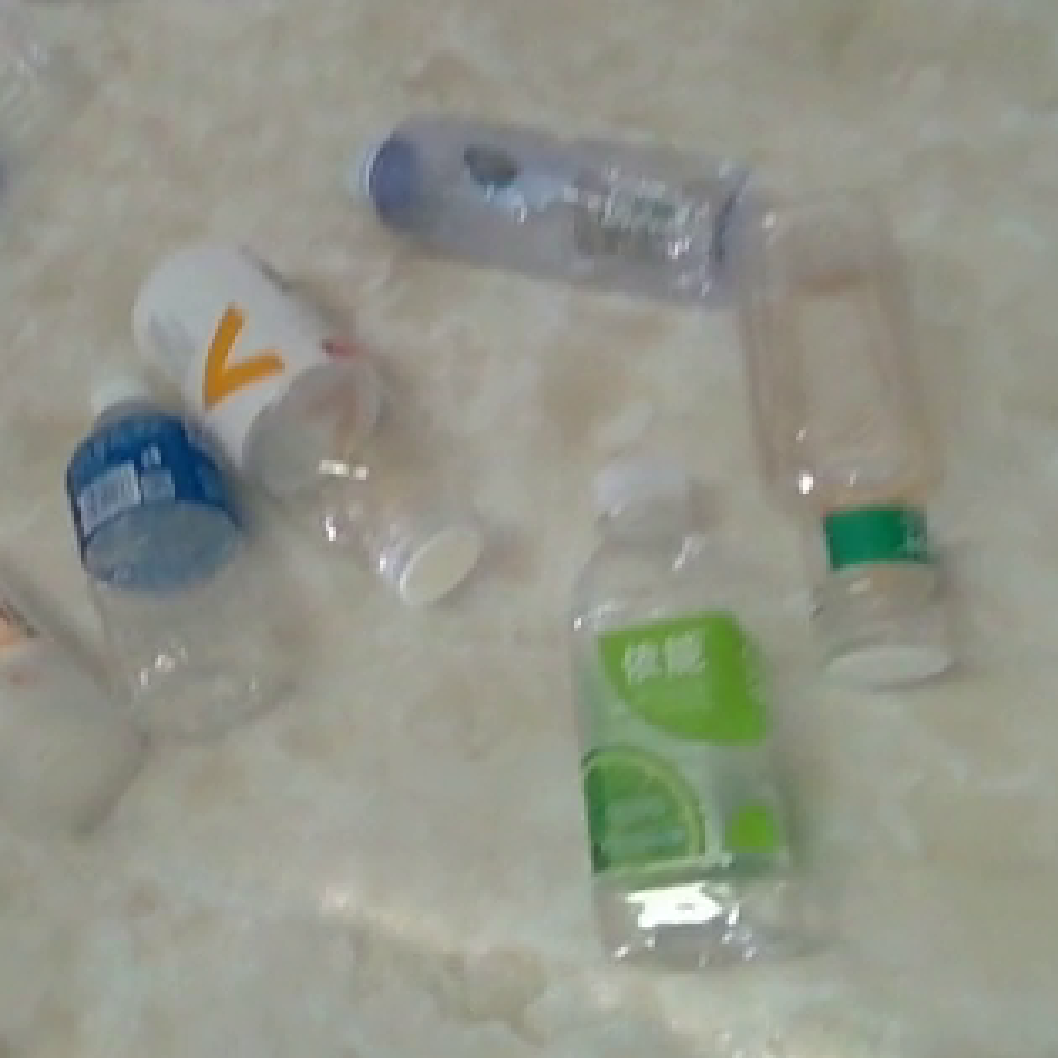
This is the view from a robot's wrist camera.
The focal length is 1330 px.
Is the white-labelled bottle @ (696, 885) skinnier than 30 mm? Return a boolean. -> False
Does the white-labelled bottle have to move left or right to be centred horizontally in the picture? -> Left.
